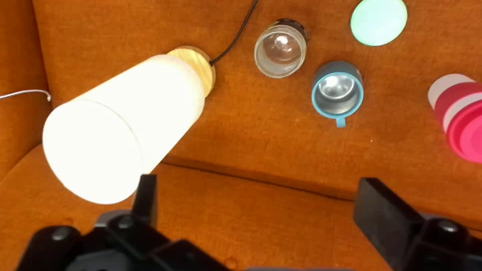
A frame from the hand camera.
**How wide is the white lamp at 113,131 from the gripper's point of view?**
roughly 14.3cm

